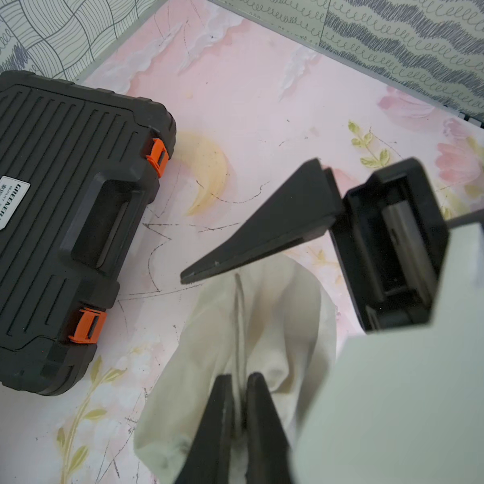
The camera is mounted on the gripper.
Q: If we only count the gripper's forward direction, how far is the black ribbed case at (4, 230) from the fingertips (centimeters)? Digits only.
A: 23.1
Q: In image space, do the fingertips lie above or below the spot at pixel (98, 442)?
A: above
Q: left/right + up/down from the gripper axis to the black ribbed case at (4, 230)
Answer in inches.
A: 11.1 left; 2.1 down
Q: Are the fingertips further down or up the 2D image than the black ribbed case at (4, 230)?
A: down
